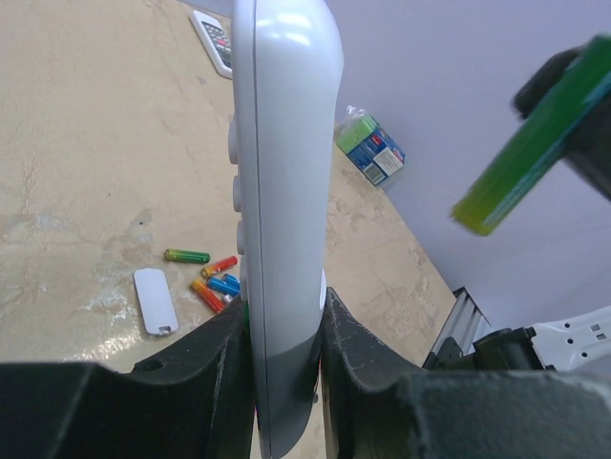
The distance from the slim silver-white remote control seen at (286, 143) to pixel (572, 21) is 76.2 cm.
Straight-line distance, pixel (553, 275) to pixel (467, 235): 17.1 cm.
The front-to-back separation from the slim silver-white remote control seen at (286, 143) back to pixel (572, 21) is 53.4 cm.
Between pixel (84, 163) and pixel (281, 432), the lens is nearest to pixel (281, 432).
